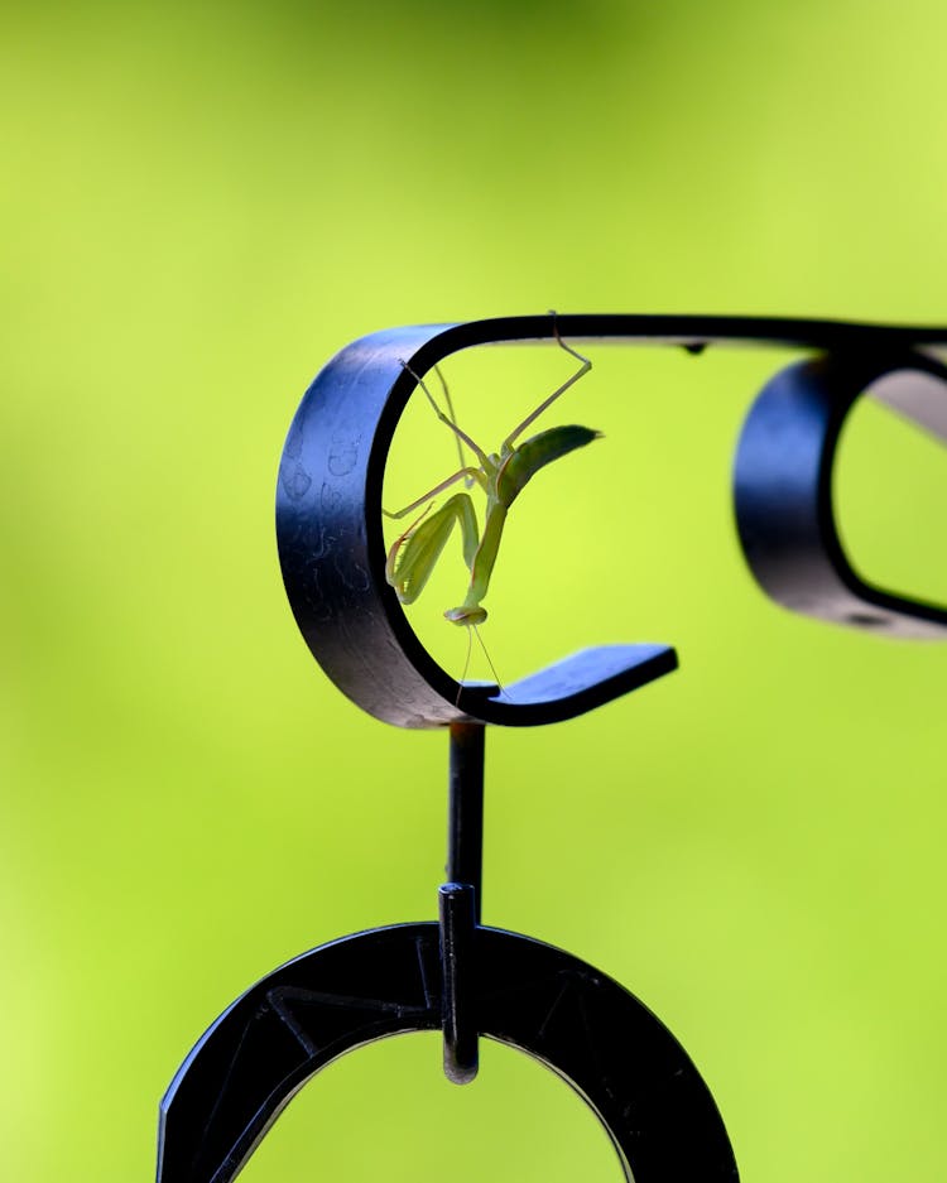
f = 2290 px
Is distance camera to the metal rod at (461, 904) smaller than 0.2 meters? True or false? False.
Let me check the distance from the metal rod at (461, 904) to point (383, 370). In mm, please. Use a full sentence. The actual distance between the metal rod at (461, 904) and point (383, 370) is close to 77 millimeters.
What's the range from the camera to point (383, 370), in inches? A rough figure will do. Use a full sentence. Point (383, 370) lies at roughly 13 inches from the camera.
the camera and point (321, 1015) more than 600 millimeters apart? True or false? False.
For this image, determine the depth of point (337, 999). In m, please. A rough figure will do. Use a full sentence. Seen from the camera, point (337, 999) lies at a depth of 0.33 meters.
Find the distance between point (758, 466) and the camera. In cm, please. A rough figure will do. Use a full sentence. The depth of point (758, 466) is 38 centimeters.
